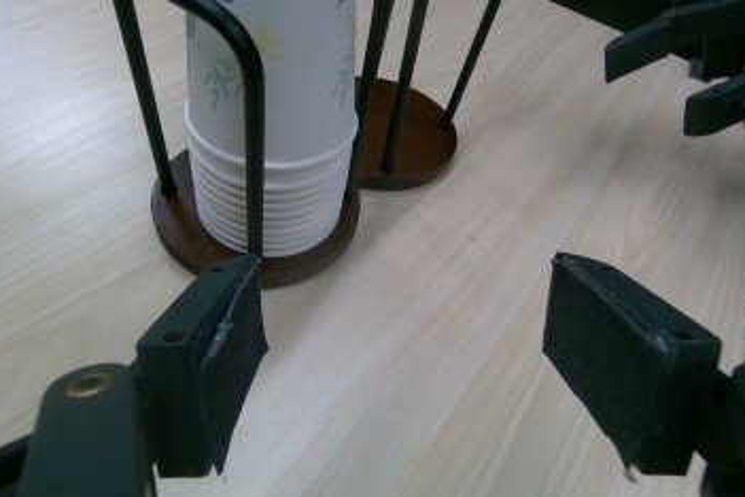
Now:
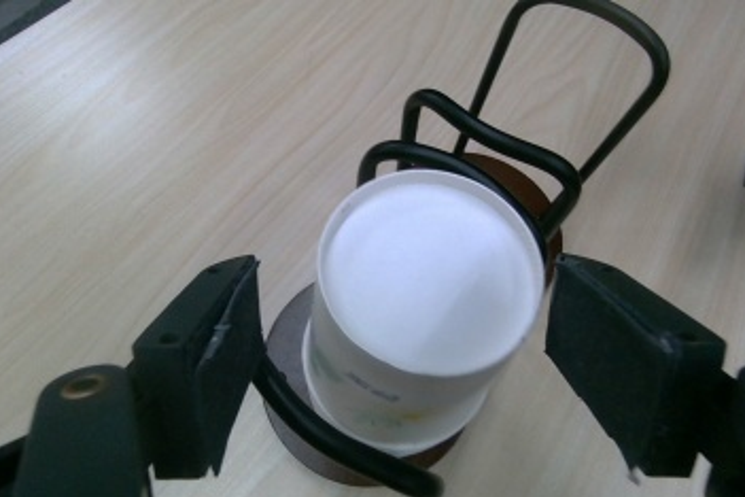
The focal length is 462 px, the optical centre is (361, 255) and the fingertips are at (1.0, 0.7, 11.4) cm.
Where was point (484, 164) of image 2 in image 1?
[392, 85]
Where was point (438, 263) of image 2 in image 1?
out of view
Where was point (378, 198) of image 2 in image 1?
out of view
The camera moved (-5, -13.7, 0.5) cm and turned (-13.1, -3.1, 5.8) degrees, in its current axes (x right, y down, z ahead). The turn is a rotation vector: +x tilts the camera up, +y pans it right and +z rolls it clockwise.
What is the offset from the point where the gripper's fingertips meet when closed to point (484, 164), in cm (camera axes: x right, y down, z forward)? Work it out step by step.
Same point in image 1: (392, 85)
Lens distortion: small
With the camera's turn undone = (392, 85) rotated by (13.1, 3.1, -5.8) degrees = (397, -54)
Shift in y = -54 - 164 = -218 px
Pixels from centre = -54 - 255 = -309 px
Depth = (focal length * move down - pixels from centre * move ahead) / shift = (462 * (-13.7) - (-309) * 0.5) / (-218) = (-6329.4 - (-154.5)) / (-218) = -6174.9 / (-218) = 28.3 cm
Right of the camera = (x - centre x) * depth / focal length = (484 - 361) * 28.3 / 462 = 7.5 cm
Down from the camera = (y - centre y) * depth / focal length = (164 - 255) * 28.3 / 462 = -5.6 cm
From the fingertips = (right, down, depth) - fingertips = (7.5, -5.6, 28.3) - (1.0, 0.7, 11.4) = (6.5, -6.3, 16.9) cm
Would closing now pinch that exact spot? no
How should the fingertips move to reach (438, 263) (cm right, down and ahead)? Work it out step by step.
Same point in image 1: out of view, so can't triangulate
Estimated depth: about 11.2 cm
Right of the camera = (x - centre x) * depth / focal length = (438 - 361) * 11.2 / 462 = 1.9 cm
Down from the camera = (y - centre y) * depth / focal length = (263 - 255) * 11.2 / 462 = 0.2 cm
From the fingertips = (right, down, depth) - fingertips = (1.9, 0.2, 11.2) - (1.0, 0.7, 11.4) = (0.9, -0.5, -0.2) cm
Would closing now pinch that exact spot? yes
